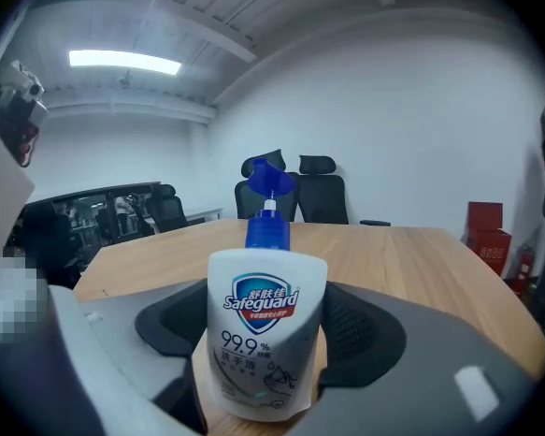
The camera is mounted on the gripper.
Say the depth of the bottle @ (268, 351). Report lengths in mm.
57 mm, roughly.
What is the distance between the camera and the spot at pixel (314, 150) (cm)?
Looks like 101.0 cm.
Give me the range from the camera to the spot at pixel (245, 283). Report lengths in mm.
63 mm from the camera.
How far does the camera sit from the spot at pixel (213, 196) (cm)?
Estimated at 198.1 cm.
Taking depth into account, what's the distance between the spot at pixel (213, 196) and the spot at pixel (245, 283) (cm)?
Roughly 213.1 cm.
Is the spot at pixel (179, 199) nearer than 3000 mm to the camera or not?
yes
